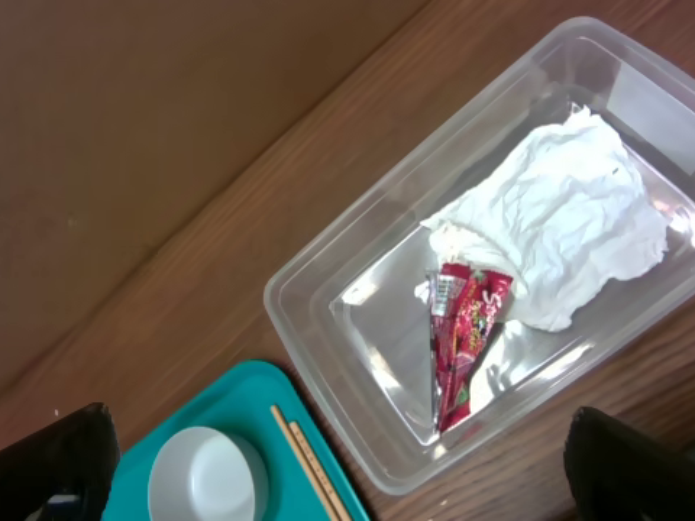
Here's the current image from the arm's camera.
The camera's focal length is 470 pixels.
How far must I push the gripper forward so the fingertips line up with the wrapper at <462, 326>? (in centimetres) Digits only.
23.6
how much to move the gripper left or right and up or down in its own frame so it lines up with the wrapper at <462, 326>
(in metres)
right 0.093; down 0.126
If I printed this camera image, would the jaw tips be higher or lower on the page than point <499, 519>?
higher
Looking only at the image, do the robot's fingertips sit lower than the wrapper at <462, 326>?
yes
